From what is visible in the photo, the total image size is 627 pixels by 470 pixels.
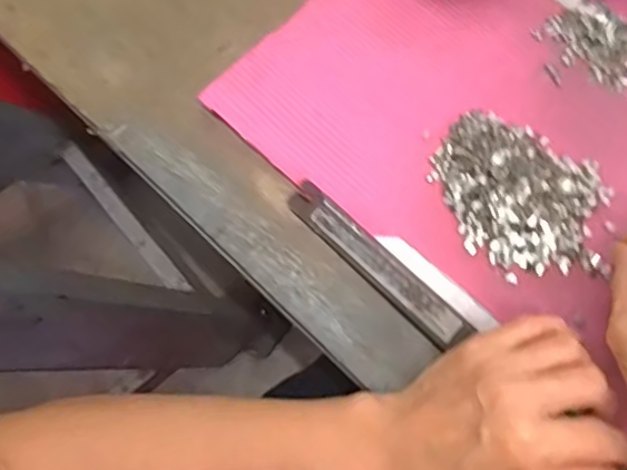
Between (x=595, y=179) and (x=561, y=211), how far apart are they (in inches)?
1.30

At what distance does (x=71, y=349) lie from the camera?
74.2cm

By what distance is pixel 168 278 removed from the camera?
1.00 m

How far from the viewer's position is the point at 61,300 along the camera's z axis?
0.69 m

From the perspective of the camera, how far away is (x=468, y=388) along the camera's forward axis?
33.9 cm

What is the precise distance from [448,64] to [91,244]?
81.8 centimetres

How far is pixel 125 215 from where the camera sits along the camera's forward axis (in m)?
1.03

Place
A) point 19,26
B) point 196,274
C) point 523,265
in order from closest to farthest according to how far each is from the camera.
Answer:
point 523,265 < point 19,26 < point 196,274

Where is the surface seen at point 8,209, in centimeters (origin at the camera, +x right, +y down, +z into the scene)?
(-48.4, -4.8, 115.8)

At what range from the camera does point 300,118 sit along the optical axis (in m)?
0.43

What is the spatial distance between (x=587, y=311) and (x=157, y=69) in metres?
0.32

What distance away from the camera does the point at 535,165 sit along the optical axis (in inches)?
15.58

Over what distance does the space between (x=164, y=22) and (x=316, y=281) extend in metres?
0.21

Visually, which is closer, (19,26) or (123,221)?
(19,26)

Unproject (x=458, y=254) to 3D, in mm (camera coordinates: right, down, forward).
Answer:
(89, 11, 399)

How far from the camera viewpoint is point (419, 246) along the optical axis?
1.331 ft

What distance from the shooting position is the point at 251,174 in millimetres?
438

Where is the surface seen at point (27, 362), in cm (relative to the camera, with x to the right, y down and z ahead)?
(-26.8, 11.7, 70.4)

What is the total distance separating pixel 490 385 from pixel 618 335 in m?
0.07

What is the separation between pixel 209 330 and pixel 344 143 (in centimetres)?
56.8

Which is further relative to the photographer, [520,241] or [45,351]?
[45,351]

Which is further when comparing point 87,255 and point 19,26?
point 87,255

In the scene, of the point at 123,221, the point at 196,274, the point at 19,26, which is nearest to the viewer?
the point at 19,26
